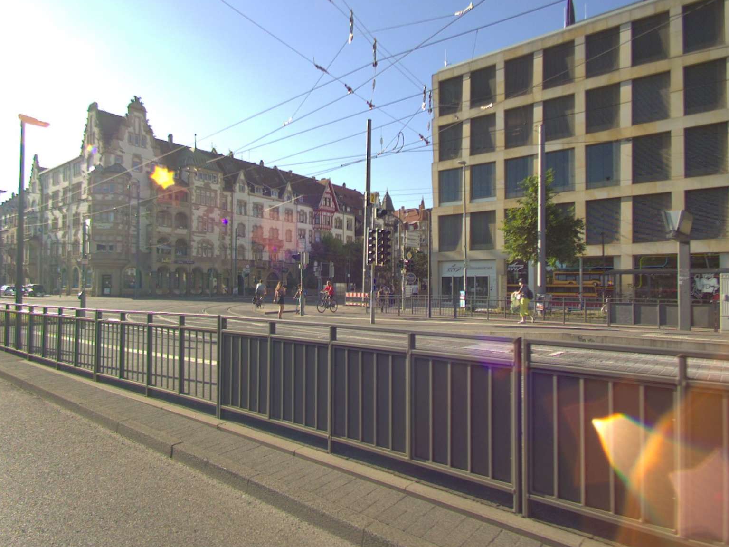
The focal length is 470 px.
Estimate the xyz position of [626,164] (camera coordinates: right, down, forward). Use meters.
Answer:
(16.85, -6.88, 32.28)

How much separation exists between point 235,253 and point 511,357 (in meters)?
54.9

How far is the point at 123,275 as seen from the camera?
5805 cm

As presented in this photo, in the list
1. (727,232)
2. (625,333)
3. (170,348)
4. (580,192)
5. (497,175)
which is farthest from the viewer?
(497,175)

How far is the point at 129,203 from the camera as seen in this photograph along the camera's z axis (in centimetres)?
5870

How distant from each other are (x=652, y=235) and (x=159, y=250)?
5529 centimetres

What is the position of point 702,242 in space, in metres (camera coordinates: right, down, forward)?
(19.80, -1.77, 29.79)

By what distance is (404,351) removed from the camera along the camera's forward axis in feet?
37.7

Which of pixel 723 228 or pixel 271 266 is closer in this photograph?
pixel 723 228

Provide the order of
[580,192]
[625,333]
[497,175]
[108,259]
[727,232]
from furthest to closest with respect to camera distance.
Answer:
[108,259] → [497,175] → [580,192] → [727,232] → [625,333]

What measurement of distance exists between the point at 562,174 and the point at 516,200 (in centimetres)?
344

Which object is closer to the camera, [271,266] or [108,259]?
[108,259]

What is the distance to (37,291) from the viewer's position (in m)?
60.7

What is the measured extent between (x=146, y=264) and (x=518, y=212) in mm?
48368

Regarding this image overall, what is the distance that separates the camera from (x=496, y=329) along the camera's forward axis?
15.8 m

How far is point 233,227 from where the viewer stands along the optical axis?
236 ft

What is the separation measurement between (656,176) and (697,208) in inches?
115

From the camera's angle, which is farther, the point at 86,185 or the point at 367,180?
the point at 86,185

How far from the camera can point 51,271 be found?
66814 millimetres

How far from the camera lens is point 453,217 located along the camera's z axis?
131ft

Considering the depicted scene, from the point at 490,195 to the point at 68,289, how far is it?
2242 inches

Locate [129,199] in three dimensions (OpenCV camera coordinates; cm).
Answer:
(-3033, -921, 5873)

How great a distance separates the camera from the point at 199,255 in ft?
214
